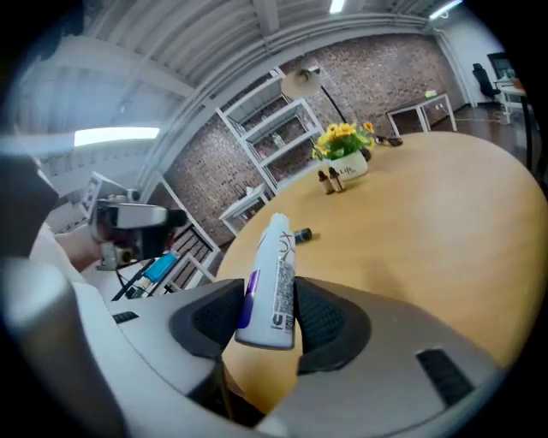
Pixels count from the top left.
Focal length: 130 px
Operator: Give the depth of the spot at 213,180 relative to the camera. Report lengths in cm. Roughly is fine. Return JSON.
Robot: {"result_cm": 255}
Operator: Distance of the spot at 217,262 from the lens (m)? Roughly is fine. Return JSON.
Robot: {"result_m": 2.65}
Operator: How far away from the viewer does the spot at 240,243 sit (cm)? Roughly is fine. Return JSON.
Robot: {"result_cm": 53}
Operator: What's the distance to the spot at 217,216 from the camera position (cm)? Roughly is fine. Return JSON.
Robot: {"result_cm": 288}
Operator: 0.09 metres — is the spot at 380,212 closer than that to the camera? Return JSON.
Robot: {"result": false}
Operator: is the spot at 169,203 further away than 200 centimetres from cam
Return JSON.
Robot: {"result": true}
